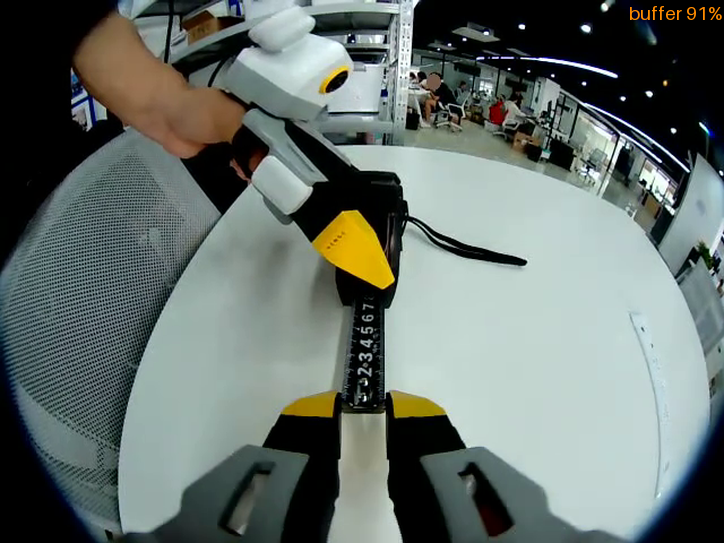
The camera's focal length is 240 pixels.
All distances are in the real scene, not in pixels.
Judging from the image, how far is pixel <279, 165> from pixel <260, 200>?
Roughly 19.3 centimetres.
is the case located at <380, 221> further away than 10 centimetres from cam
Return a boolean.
True
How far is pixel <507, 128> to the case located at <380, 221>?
Roughly 546.0 centimetres.
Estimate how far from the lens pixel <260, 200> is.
Roughly 30.2 centimetres.
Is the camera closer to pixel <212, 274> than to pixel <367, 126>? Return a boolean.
True
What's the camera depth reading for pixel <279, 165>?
Roughly 13.6 centimetres.
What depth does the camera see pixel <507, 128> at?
Roughly 359.5 centimetres.
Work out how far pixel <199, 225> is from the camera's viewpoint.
Roughly 25.8 centimetres.
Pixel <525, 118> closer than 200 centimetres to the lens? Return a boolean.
False
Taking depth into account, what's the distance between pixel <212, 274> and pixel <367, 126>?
Roughly 87.0 centimetres.
